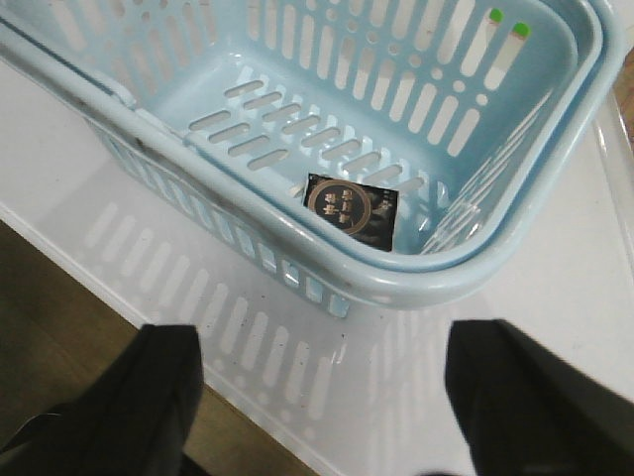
The photo places point [199, 258] at a depth of 38.4 centimetres.
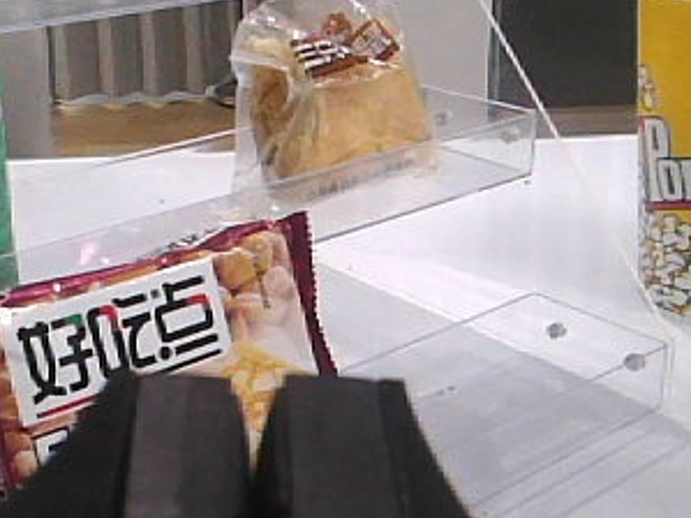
The photo places the bread located at [331, 100] at a depth of 48.1 centimetres.
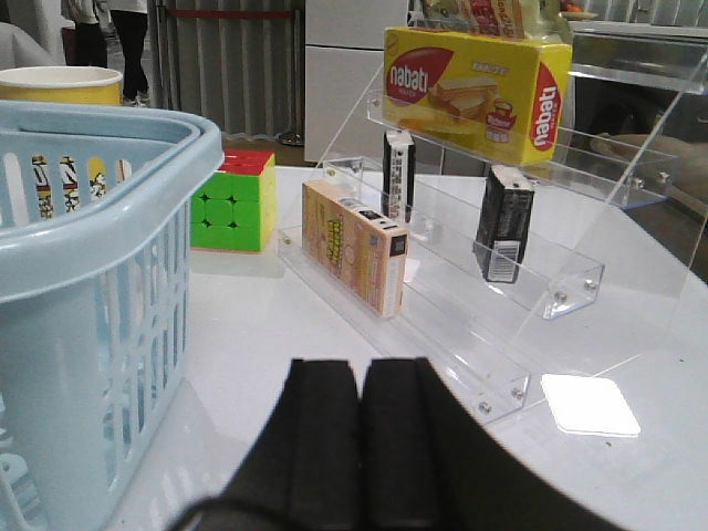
The photo places the tissue located at [503, 224] at a depth of 38.4 centimetres.
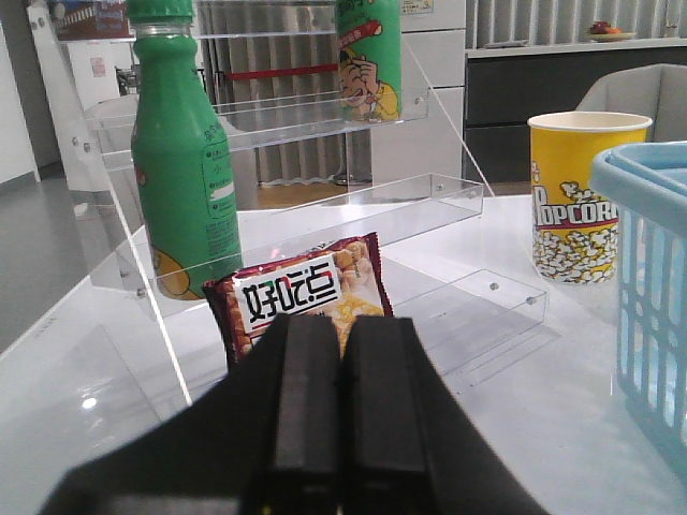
The photo places the maroon cracker packet located at [302, 302] at a depth of 37.2 centimetres.
